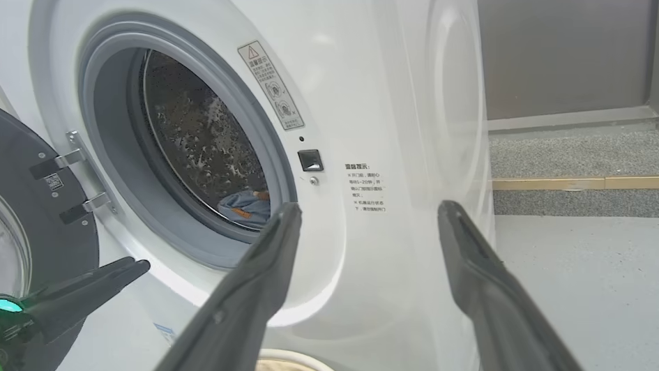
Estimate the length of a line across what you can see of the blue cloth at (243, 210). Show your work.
True size ~ 5.3 cm
Edge pixels: (237, 223), (252, 193)
Apparent size = sqrt((252 - 237)**2 + (223 - 193)**2) = 34 px
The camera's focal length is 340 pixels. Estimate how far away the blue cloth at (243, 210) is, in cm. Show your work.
Distance = focal length * true size / apparent size = 340 * 5.3 / 34 = 53.0 cm
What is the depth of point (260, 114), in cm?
33.5
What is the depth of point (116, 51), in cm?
38.0
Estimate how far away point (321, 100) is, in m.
0.28
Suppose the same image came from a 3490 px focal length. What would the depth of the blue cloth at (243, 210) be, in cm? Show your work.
Distance = focal length * true size / apparent size = 3490 * 5.3 / 34 = 544.0 cm
